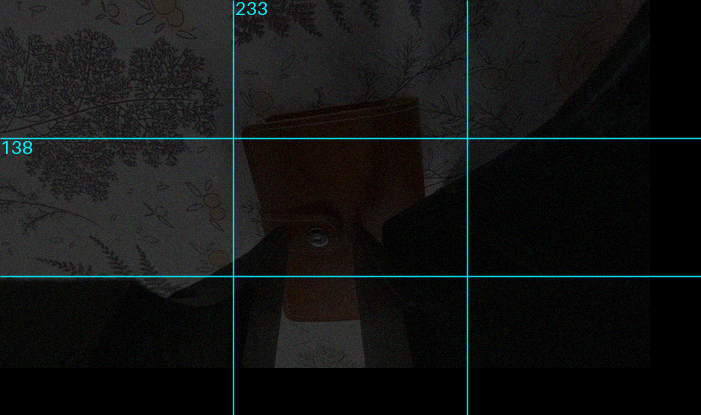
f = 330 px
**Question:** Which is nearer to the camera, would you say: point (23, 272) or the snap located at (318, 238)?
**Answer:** the snap located at (318, 238)

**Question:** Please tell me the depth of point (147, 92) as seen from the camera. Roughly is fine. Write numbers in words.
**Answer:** sixteen centimetres

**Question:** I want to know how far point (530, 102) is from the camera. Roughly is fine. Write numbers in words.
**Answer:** fifteen centimetres

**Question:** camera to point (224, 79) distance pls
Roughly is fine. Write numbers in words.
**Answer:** fifteen centimetres

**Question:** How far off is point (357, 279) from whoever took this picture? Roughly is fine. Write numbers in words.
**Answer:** thirteen centimetres

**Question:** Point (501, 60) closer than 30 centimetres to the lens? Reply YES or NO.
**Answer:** YES

